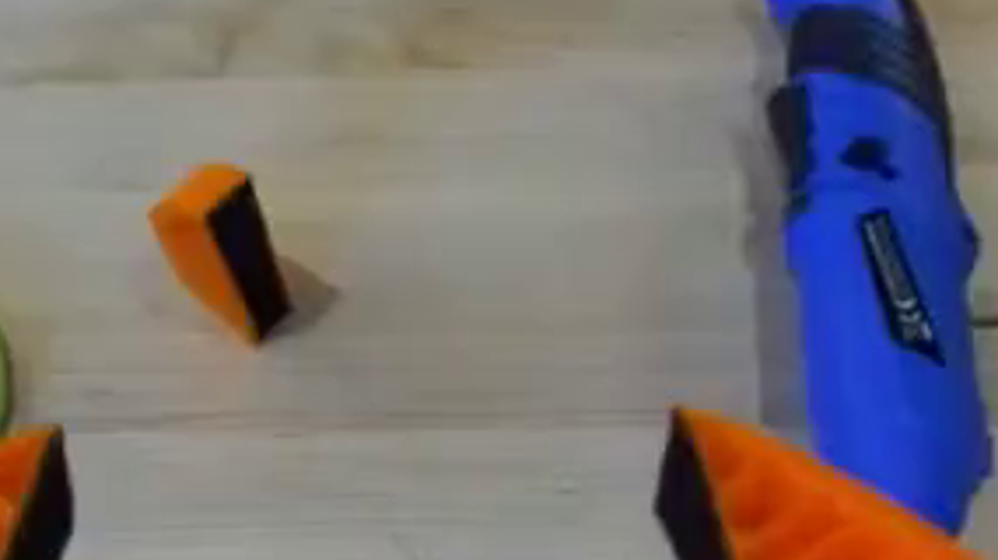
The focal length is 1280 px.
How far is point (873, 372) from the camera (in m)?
0.36
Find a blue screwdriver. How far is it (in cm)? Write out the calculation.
Location: (877, 236)
Endpoints: (785, 250), (973, 228)
Size in the image = √((973 − 785)² + (250 − 228)²) = 189 px
Physical size ≈ 5.5 cm
Distance from the camera = focal length × physical size ÷ size in the image = 1280 × 5.5 ÷ 189 = 37.2 cm
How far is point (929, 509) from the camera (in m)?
0.35
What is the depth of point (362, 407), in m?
0.42
